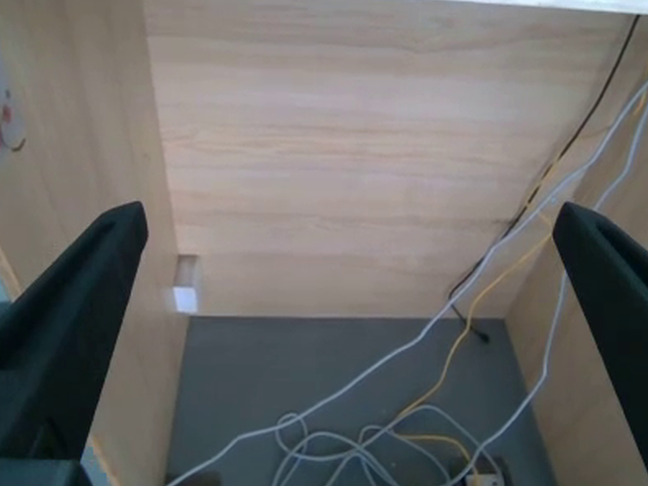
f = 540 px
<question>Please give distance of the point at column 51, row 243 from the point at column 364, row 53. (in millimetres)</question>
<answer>473mm.</answer>
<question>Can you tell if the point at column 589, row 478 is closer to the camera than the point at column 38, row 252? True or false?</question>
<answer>False.</answer>
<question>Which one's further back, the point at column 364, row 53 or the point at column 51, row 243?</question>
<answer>The point at column 364, row 53.</answer>
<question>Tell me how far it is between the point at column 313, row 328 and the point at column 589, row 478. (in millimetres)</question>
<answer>545mm.</answer>
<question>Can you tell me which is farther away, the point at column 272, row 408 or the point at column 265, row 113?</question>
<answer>The point at column 272, row 408.</answer>
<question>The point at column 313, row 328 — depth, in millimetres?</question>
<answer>1097mm.</answer>
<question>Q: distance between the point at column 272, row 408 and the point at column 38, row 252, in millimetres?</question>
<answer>685mm.</answer>
